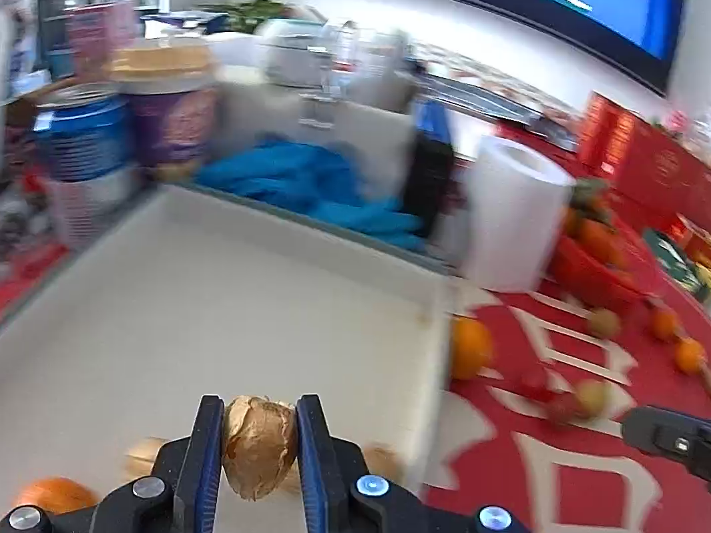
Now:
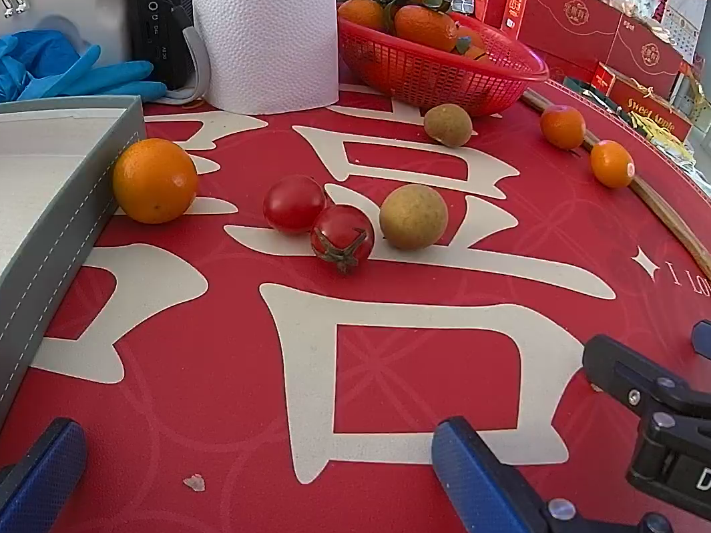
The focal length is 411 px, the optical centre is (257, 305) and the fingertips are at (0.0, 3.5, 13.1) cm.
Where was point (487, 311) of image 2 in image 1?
[617, 461]
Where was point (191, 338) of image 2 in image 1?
[487, 464]
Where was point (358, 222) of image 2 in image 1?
[572, 404]
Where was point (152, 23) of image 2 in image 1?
[428, 186]
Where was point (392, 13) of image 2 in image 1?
[579, 221]
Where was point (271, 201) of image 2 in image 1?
[526, 379]
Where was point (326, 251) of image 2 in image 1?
[558, 420]
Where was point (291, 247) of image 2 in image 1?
[530, 410]
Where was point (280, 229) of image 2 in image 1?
[524, 396]
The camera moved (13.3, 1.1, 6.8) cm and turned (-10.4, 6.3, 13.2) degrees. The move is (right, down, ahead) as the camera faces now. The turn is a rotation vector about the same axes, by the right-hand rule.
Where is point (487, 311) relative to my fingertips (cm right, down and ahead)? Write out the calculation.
In image 1: (617, 461)
Lens distortion: too large to triangulate
Depth ≈ 13.9 cm
Right of the camera ≈ 8.7 cm
Down from the camera ≈ 0.2 cm
From the fingertips = (right, down, depth) − fingertips = (8.7, 0.2, 13.9) − (0.0, 3.5, 13.1) = (8.7, -3.3, 0.8) cm
Would the fingertips close on that exact spot? no
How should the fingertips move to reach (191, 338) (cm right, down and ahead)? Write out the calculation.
In image 1: (487, 464)
Lens distortion: too large to triangulate
Depth ≈ 13.3 cm
Right of the camera = (x − centre x) × depth ÷ focal length = (191 − 257) × 13.3 ÷ 411 = -2.1 cm
Down from the camera = (y − centre y) × depth ÷ focal length = (338 − 305) × 13.3 ÷ 411 = 1.1 cm
From the fingertips = (right, down, depth) − fingertips = (-2.1, 1.1, 13.3) − (0.0, 3.5, 13.1) = (-2.1, -2.4, 0.2) cm
Would the fingertips close on that exact spot? no
